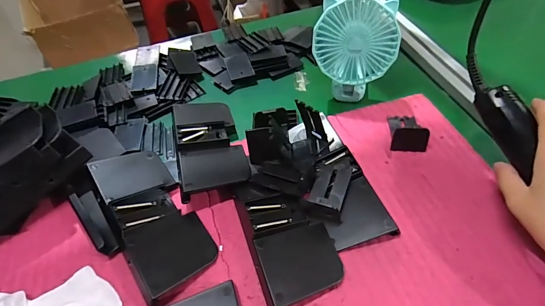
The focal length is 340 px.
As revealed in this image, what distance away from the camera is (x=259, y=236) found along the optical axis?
1.041 ft

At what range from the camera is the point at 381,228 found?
1.050 ft

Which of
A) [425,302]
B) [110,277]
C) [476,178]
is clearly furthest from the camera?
[476,178]

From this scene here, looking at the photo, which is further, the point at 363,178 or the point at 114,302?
the point at 363,178

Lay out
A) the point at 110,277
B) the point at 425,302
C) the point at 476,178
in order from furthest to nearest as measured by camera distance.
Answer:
the point at 476,178 → the point at 110,277 → the point at 425,302

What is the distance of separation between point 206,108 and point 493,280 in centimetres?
36.8

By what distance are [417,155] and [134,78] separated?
0.396 m

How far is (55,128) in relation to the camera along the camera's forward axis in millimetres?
360

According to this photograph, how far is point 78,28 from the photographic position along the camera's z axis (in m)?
1.243

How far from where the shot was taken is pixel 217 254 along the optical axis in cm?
32.7

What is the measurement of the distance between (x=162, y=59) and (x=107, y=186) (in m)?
0.250

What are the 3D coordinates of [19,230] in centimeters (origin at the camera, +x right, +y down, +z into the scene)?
(-25.8, 8.0, 35.9)

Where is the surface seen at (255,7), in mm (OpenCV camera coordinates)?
(-77, -698, 1655)

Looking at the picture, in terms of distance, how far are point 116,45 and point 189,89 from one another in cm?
101.6

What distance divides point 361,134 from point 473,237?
0.523ft

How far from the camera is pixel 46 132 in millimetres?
349

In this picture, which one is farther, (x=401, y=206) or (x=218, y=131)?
(x=218, y=131)

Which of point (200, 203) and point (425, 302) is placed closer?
point (425, 302)

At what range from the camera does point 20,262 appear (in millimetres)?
337

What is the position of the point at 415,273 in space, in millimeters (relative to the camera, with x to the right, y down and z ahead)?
(129, 109, 305)

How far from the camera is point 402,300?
0.955ft

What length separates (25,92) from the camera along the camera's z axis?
1.660 feet

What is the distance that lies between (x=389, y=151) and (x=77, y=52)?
1.296 metres
